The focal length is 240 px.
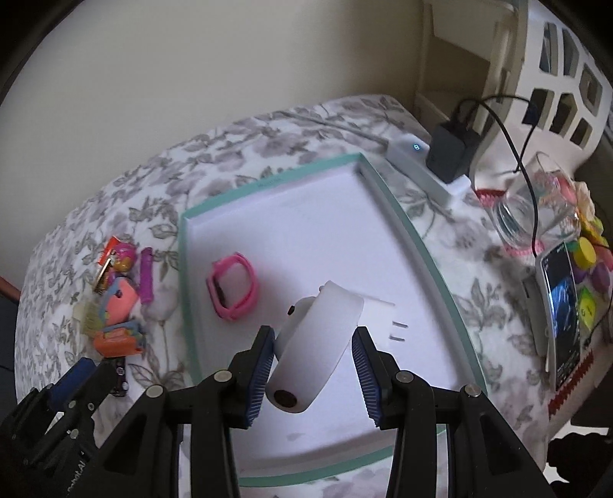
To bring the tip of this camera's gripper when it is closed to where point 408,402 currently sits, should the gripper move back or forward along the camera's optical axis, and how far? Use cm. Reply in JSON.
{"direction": "back", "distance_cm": 6.5}

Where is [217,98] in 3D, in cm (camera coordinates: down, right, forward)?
(-33.2, -18.1, 34.1)

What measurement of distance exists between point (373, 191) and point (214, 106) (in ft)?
1.186

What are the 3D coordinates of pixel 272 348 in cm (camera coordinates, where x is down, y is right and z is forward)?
(4.0, -2.0, 11.6)

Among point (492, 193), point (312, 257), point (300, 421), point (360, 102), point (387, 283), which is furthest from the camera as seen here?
point (360, 102)

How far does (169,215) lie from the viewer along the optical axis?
0.291m

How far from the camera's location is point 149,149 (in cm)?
37.6

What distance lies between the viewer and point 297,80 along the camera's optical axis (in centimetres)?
34.6

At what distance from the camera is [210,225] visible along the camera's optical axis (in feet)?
0.877

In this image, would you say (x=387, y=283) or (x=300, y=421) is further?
(x=387, y=283)

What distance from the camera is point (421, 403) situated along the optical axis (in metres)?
0.061

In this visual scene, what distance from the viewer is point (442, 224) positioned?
9.24 inches

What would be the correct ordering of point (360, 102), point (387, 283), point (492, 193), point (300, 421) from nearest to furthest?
point (300, 421)
point (387, 283)
point (492, 193)
point (360, 102)

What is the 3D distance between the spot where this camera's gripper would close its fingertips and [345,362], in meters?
0.078

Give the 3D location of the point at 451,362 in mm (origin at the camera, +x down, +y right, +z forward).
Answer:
(83, 127, 174)

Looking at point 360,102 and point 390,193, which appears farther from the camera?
point 360,102

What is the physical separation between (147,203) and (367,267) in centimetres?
35.3

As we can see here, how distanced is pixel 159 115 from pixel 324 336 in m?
0.516

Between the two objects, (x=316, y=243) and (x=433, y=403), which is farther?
(x=316, y=243)

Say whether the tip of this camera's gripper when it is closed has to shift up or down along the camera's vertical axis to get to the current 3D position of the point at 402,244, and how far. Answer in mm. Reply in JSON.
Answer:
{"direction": "up", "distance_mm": 62}

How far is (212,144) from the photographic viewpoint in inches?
13.85

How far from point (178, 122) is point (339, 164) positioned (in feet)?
1.186

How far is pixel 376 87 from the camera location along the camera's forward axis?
1.227 ft

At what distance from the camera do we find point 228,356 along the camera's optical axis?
201 millimetres

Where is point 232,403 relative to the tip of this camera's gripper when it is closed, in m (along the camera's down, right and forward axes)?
(0.009, -0.028, -0.061)

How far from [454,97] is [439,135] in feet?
1.268

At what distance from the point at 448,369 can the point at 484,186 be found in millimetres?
258
